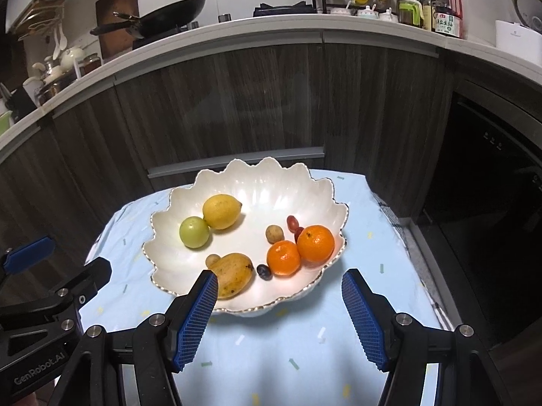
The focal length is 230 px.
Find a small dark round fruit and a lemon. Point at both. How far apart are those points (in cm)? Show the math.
Small dark round fruit: at (264, 272), depth ≈ 29.1 cm
Lemon: at (220, 209), depth ≈ 34.1 cm
Offset in the image plane ≈ 10.6 cm
Depth offset = 34.1 - 29.1 = 5.0 cm
Distance = sqrt(offset in the image plane^2 + depth offset^2) = sqrt(10.6^2 + 5.0^2) = 11.7 cm
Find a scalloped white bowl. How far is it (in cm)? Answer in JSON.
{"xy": [271, 191], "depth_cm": 40.2}
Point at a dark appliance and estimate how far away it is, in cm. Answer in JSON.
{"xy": [478, 204], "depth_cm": 46.9}
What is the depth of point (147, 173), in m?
0.691
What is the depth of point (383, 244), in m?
0.317
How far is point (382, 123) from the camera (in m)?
0.610
